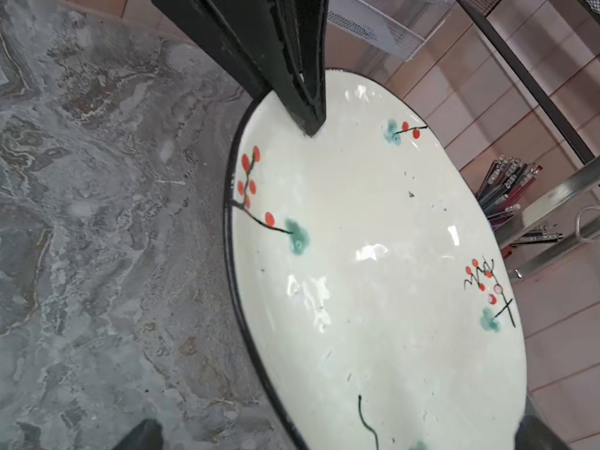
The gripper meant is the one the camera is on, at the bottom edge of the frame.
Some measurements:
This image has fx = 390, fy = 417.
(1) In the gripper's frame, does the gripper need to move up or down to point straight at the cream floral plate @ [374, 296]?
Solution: Go down.
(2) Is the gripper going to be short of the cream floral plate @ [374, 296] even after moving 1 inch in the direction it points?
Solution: Yes.
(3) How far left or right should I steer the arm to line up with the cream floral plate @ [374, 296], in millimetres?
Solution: I'd say 18 millimetres to the right.
